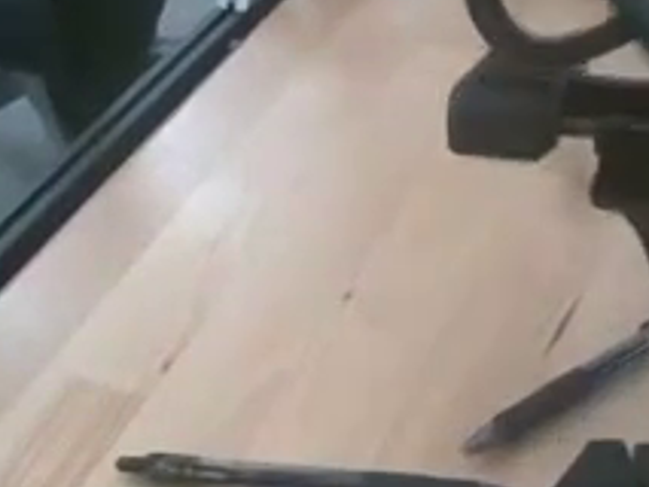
Which is the more distant of the point at (117, 451) and the point at (434, 135)?
Answer: point at (434, 135)
Relative to the camera, is the point at (382, 467) nearer than the point at (510, 296)?
Answer: yes
Estimate the distance between the camera and the point at (56, 205). Give it in m. Leave out the unit.
Answer: 0.487
How far does the camera sit from the point at (211, 369) (m)? Leave out the unit.
Answer: 0.396
Where along the depth axis is the point at (47, 284), counting from the camera (m)? Leave out the unit.
Answer: 0.450
